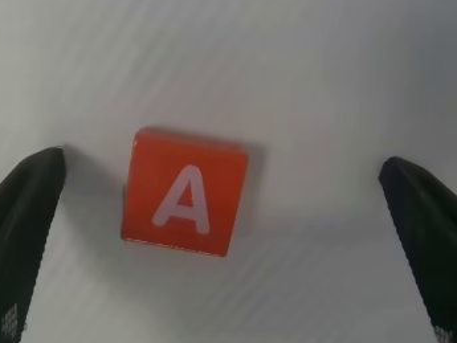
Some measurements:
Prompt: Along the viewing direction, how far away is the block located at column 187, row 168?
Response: Around 11.1 cm.

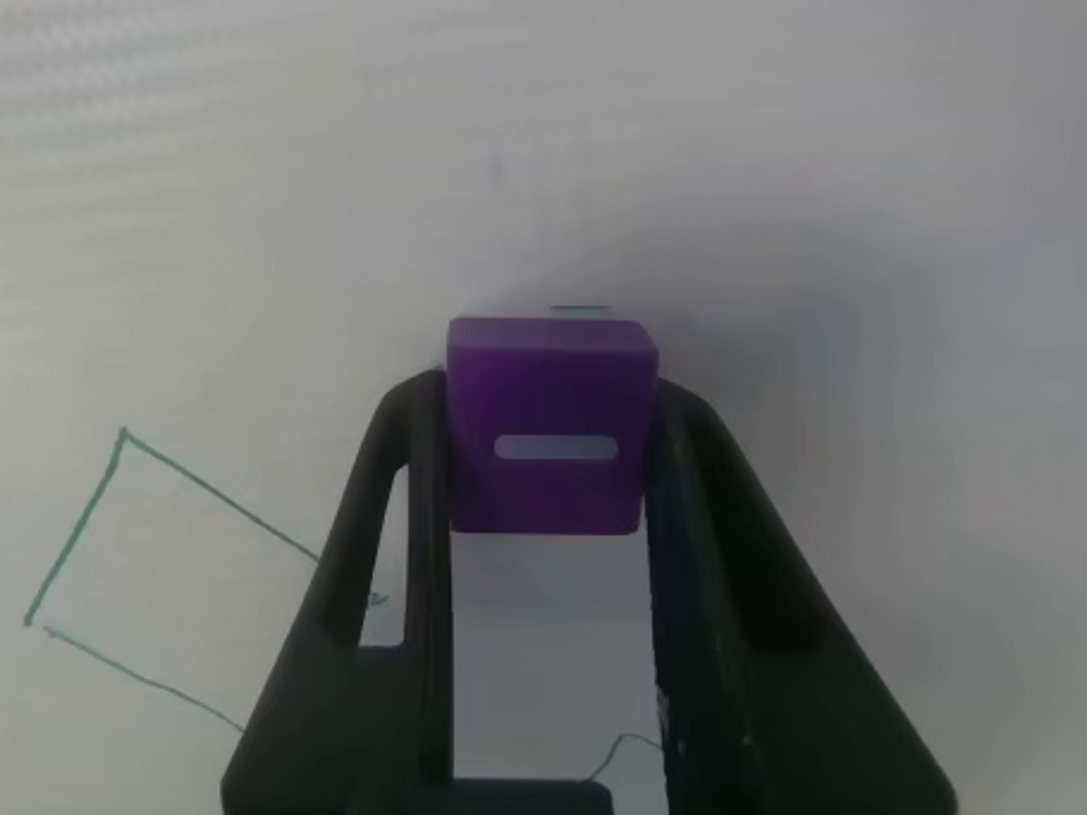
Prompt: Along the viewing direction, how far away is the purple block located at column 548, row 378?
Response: Around 10.7 cm.

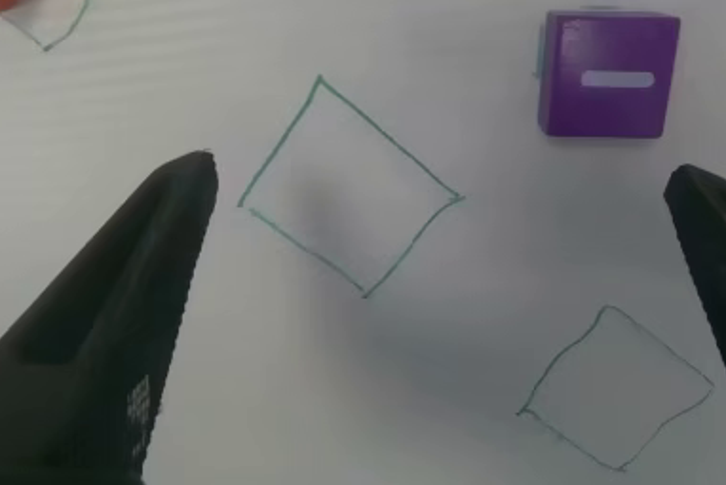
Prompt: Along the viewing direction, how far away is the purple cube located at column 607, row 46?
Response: Around 14.7 cm.

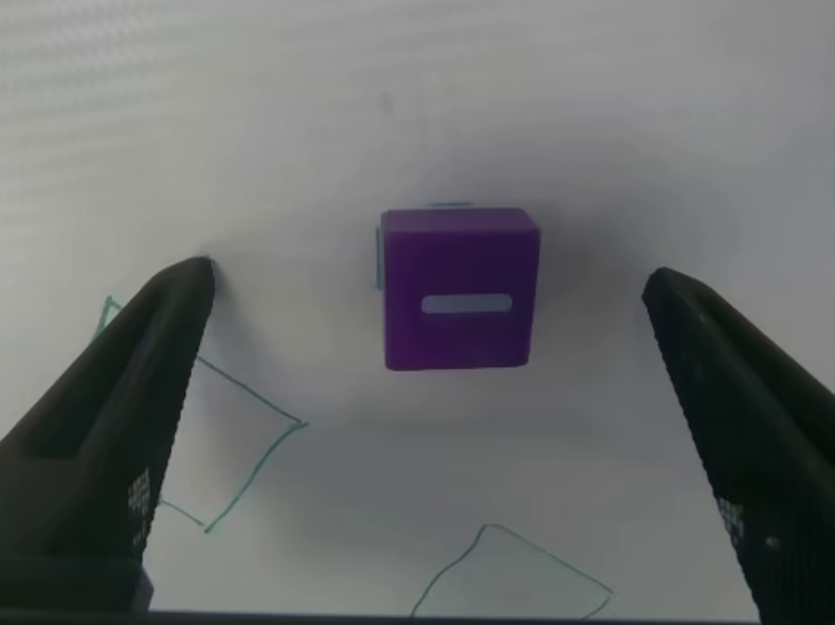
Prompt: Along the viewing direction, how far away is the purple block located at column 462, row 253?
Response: Around 11.0 cm.

